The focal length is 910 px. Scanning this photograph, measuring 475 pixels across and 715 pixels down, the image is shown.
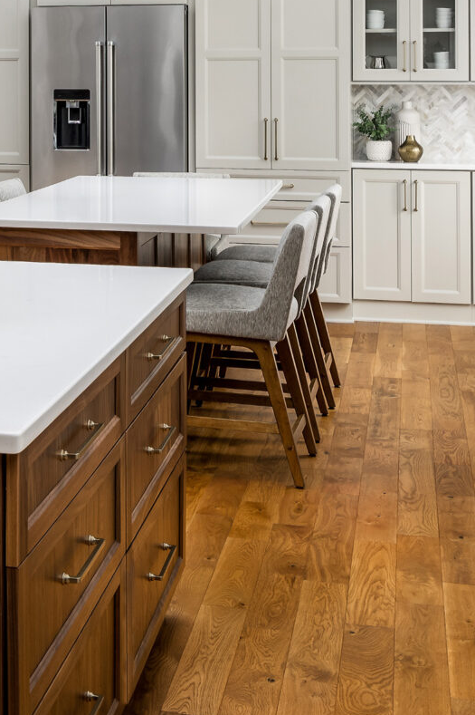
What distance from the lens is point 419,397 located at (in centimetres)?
406

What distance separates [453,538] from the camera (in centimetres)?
269

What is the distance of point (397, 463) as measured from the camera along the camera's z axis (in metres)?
3.29

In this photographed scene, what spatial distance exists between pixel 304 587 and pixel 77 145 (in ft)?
12.2

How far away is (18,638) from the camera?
1.14 m

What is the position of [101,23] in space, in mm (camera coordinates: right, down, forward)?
(-788, -1939, 5275)

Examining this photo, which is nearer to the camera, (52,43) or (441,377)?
(441,377)

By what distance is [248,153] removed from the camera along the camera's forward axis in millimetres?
5400

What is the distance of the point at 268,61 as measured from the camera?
526 centimetres

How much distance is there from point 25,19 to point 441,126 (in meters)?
2.62

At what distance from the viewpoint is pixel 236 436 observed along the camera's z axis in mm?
3586

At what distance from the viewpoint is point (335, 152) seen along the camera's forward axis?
5306 mm

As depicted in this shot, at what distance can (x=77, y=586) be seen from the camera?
1394 millimetres

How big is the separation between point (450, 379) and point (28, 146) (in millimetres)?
2940

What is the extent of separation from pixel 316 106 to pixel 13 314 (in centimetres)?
400

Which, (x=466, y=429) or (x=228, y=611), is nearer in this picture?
(x=228, y=611)

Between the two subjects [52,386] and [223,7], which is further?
[223,7]

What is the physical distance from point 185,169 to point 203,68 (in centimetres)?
59

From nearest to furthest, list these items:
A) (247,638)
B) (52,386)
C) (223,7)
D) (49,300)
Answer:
(52,386) → (49,300) → (247,638) → (223,7)

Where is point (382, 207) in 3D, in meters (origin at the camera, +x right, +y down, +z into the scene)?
(0.86, -0.89, 5.41)

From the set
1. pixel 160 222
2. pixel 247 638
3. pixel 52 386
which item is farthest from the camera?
pixel 160 222

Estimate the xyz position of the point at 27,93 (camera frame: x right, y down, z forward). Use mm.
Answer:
(-1267, -1590, 5483)

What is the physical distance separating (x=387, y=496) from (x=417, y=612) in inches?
29.9
